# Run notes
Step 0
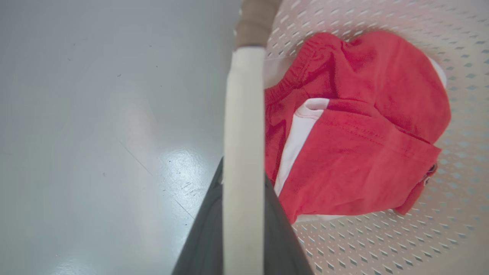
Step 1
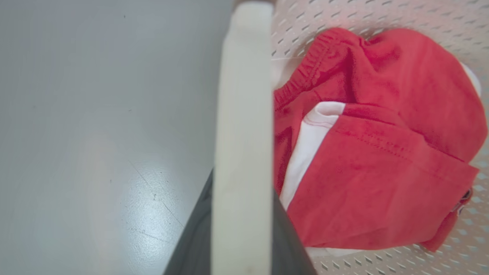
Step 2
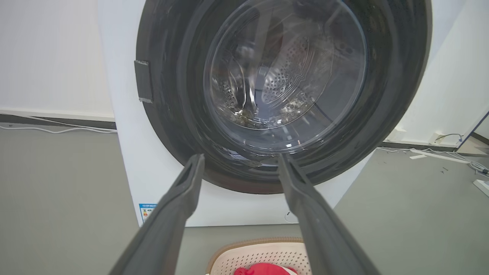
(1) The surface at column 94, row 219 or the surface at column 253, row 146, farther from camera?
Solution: the surface at column 94, row 219
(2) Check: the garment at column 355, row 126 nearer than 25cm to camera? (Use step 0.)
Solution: yes
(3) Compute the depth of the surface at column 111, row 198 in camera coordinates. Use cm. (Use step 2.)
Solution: 58.3cm
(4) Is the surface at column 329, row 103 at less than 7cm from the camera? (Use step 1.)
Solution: no
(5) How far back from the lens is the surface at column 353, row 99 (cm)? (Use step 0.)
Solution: 14.1cm
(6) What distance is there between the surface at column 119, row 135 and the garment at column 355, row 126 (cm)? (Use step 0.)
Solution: 20.7cm
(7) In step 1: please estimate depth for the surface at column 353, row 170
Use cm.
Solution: 15.1cm
